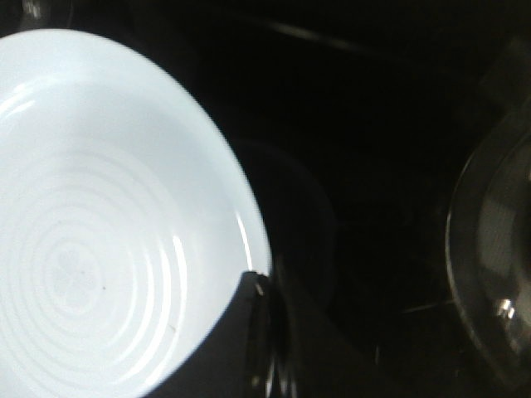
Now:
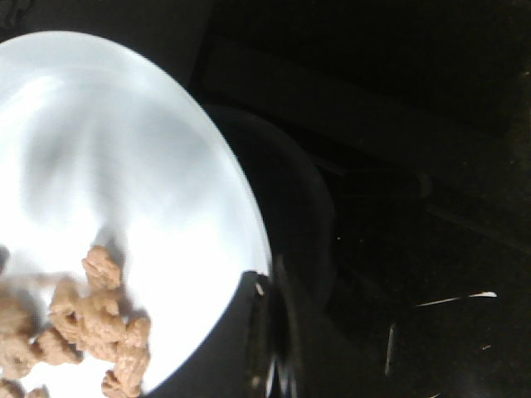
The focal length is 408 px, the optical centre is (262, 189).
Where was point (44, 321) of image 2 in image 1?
out of view
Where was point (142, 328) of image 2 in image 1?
out of view
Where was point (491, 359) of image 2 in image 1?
out of view
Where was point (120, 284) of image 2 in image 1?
out of view
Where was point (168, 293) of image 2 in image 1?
out of view
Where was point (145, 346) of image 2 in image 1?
out of view
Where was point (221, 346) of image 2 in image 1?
on the gripper
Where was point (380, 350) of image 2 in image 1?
out of view
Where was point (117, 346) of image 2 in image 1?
out of view
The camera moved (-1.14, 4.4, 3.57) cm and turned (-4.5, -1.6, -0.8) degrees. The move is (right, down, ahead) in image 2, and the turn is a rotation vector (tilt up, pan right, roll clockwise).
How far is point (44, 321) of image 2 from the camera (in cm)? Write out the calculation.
In image 1: out of view, so can't triangulate
Estimated depth ~ 16.4 cm
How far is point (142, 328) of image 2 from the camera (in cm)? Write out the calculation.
In image 1: out of view, so can't triangulate
Estimated depth ~ 15.0 cm
